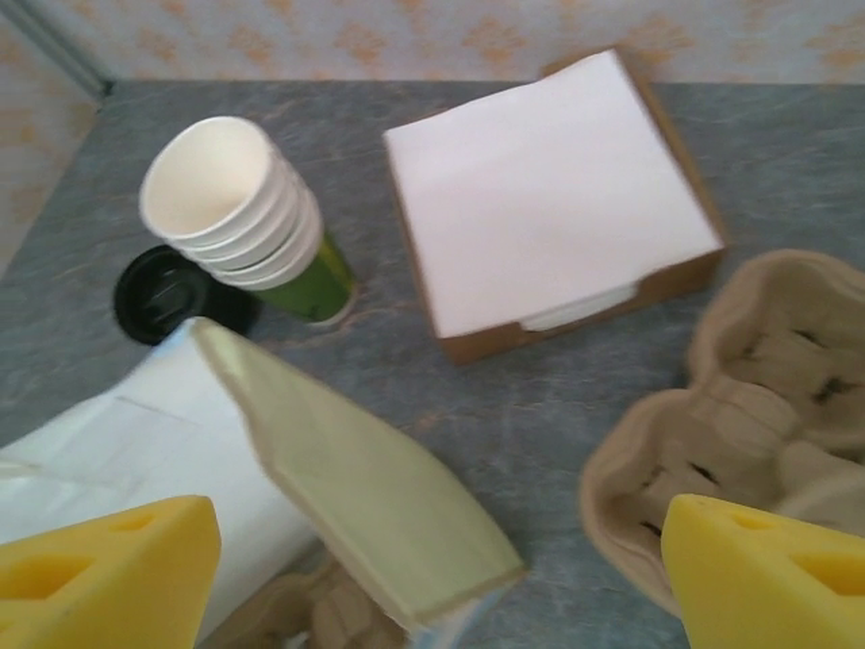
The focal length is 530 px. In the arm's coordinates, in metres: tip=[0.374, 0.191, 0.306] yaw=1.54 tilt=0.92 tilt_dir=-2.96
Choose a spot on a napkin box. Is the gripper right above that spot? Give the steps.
Napkin box: pixel (548, 204)
Going straight down, the gripper lands at: (556, 553)
Gap right in the picture ~ 0.020 m
Gap up in the picture ~ 0.239 m
Picture right, in the arm's axes = (cos(yaw), sin(yaw)) = (cos(1.54), sin(1.54)) = (0.031, 1.000)
Picture up, in the arm's axes = (-sin(yaw), cos(yaw)) = (-1.000, 0.031)
Move = gap right * picture right + gap up * picture up = 0.020 * (0.031, 1.000) + 0.239 * (-1.000, 0.031) = (-0.238, 0.027) m
Goal = tip + move = (0.374, 0.191) + (-0.238, 0.027) = (0.136, 0.218) m
Length of the move = sqrt((-0.238)**2 + 0.027**2) = 0.240 m
Lined up (within 0.02 m)? 0.240 >= 0.02, so no
